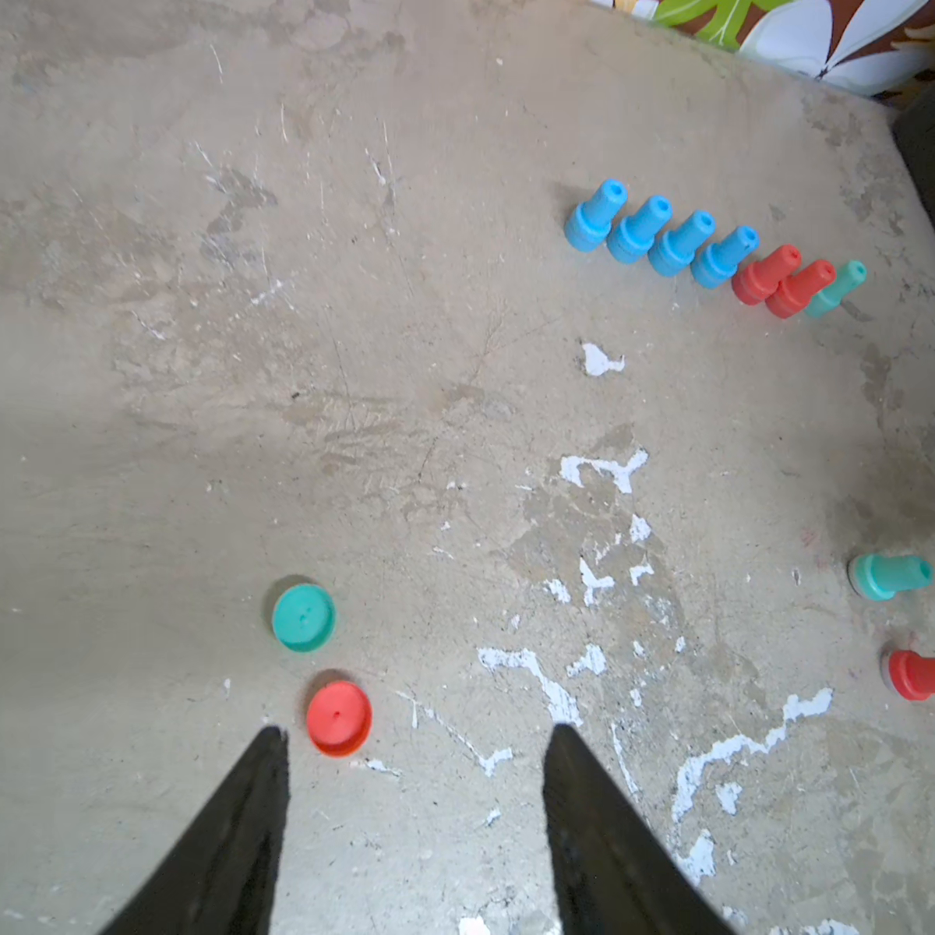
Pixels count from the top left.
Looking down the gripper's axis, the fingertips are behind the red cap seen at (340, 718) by 0.085 meters.
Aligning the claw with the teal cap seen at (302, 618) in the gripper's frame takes 0.051 meters left and 0.069 meters down.
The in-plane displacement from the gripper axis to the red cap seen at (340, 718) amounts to 0.034 meters left and 0.098 meters down.
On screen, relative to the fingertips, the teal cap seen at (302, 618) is higher.
